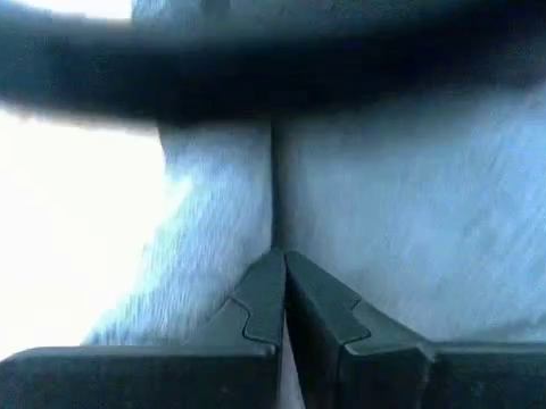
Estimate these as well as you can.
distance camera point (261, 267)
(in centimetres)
9.0cm
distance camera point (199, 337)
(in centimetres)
5.8cm
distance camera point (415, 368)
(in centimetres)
3.8cm
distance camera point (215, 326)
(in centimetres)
6.2cm
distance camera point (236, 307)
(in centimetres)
6.9cm
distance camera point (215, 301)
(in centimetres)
9.5cm
